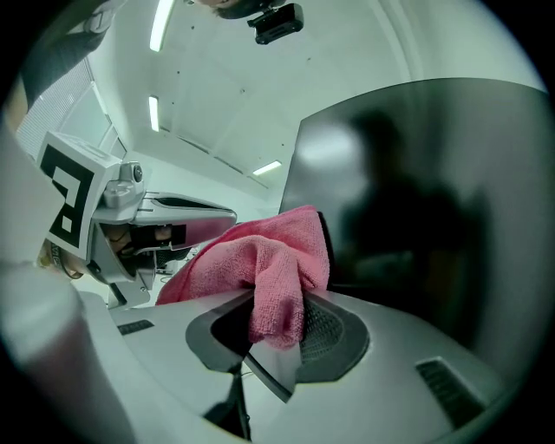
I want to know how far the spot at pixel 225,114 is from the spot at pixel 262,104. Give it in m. 1.01 metres
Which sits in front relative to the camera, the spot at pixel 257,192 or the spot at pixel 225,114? the spot at pixel 225,114
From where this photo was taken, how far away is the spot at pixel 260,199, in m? 5.22 metres
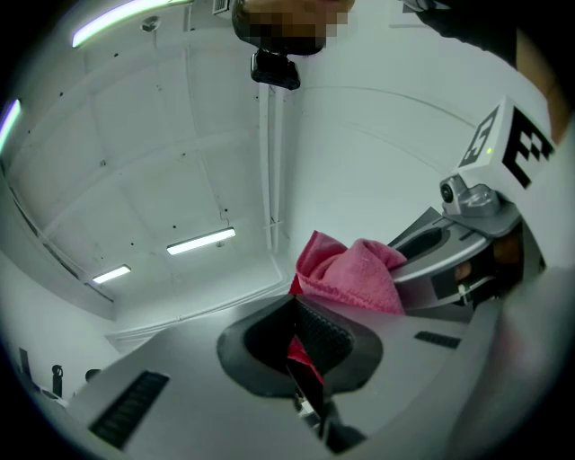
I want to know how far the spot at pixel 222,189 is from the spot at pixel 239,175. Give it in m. 0.37 metres
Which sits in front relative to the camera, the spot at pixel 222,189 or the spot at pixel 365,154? the spot at pixel 365,154
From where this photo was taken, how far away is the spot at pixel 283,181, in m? 2.28 metres
